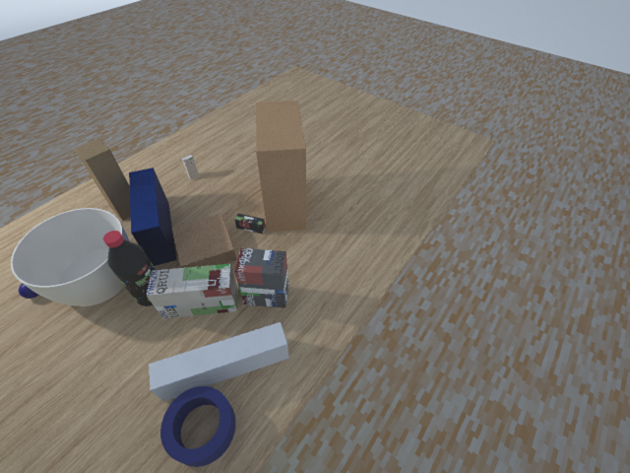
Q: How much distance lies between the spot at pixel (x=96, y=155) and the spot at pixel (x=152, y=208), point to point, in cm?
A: 17.3 centimeters
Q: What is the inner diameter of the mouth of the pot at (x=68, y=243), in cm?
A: 19.9 centimeters
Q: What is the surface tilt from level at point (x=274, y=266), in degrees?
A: 0°
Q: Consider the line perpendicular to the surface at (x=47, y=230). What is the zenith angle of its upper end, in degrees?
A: 88°
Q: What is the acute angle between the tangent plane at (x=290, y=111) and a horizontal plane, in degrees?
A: 0°
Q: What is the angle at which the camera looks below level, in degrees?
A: 50°
